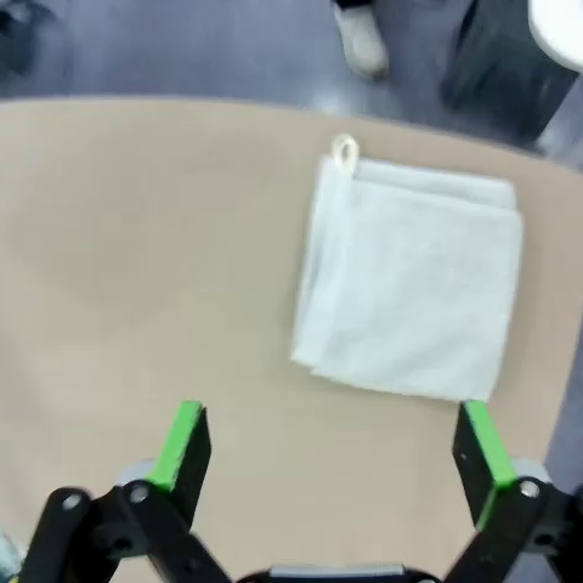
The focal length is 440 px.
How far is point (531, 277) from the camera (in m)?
0.370
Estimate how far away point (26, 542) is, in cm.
45.5
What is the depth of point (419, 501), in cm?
39.1
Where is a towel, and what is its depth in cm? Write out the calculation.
Location: (407, 290)
Edge pixels: (388, 391), (427, 168)
Apparent span = sqrt((427 - 388)**2 + (391 - 168)**2) = 226 px
Actual span ~ 19.9 cm
Distance = focal length * actual span / apparent span = 440 * 19.9 / 226 = 38.7 cm
